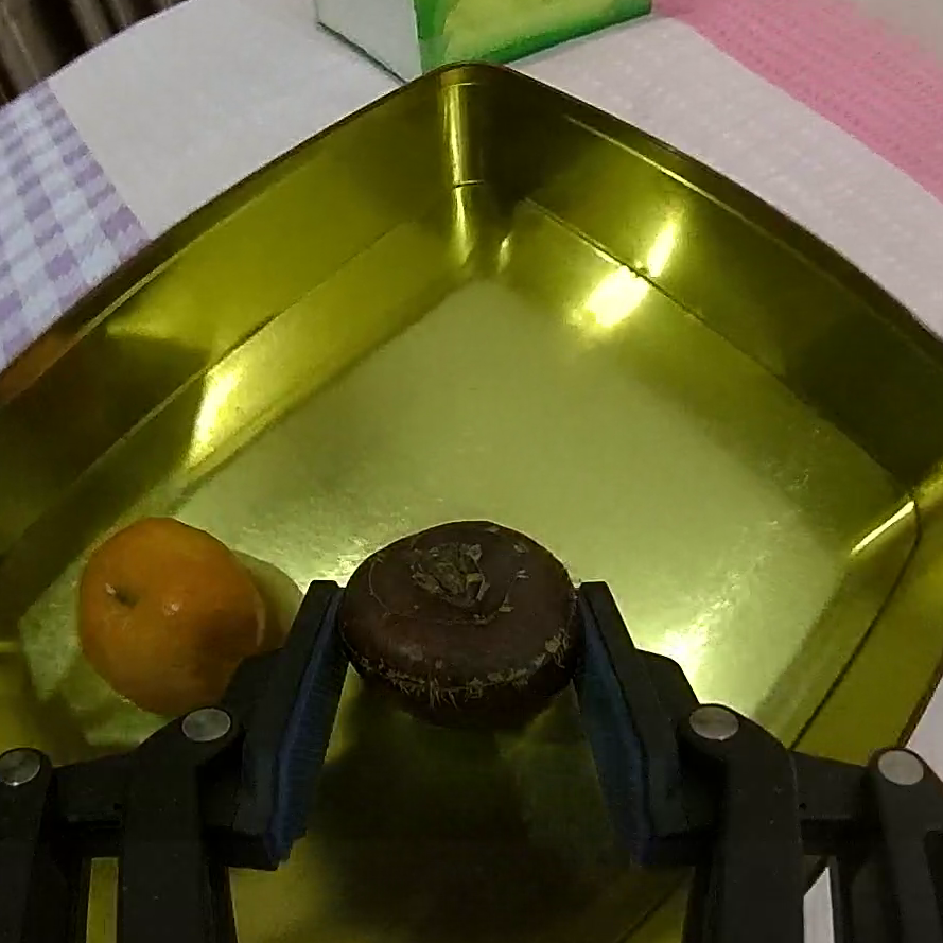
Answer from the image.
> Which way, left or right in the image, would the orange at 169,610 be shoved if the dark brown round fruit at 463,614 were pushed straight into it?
left
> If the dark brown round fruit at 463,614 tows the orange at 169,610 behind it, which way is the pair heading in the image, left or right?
right
